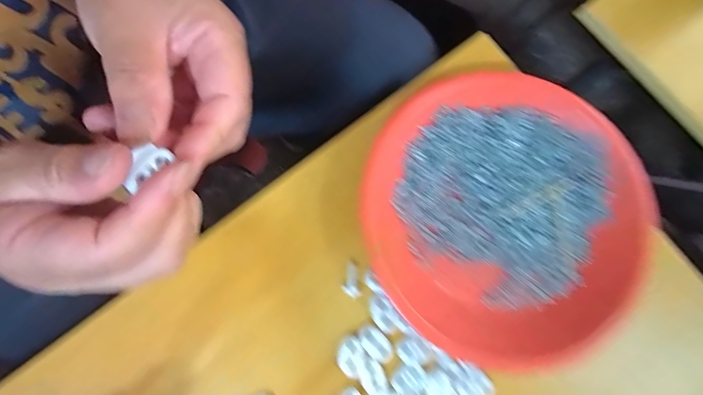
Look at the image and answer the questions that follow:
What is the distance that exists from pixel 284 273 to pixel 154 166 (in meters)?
0.139

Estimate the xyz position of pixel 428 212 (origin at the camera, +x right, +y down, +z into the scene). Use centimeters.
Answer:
(5.3, 1.1, 28.7)

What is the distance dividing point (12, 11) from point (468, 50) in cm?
29.3

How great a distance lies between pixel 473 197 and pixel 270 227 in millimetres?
145

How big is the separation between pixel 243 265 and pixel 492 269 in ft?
0.564

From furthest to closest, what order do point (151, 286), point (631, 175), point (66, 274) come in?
1. point (631, 175)
2. point (151, 286)
3. point (66, 274)

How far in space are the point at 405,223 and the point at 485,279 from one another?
67mm

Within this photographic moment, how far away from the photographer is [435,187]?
290 mm

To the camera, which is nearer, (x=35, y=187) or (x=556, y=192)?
(x=35, y=187)

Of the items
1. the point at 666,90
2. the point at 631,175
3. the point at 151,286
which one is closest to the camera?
the point at 151,286

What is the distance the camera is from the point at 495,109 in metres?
0.294

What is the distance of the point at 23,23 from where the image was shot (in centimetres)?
18.6

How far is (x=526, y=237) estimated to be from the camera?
0.290 m

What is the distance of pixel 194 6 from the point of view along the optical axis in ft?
0.555

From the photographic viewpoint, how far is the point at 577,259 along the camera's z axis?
293 mm

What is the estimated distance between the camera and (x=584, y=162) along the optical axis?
0.296 m

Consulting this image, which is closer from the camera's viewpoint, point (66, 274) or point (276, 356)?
point (66, 274)

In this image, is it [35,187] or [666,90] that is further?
[666,90]

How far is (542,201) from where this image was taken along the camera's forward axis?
29.3 centimetres

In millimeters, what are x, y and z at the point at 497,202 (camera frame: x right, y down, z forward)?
(102, 3, 291)

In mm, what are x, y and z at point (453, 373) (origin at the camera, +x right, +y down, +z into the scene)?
(67, 116, 276)

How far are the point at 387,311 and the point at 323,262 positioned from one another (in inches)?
2.12

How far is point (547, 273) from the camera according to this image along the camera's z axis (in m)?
0.291
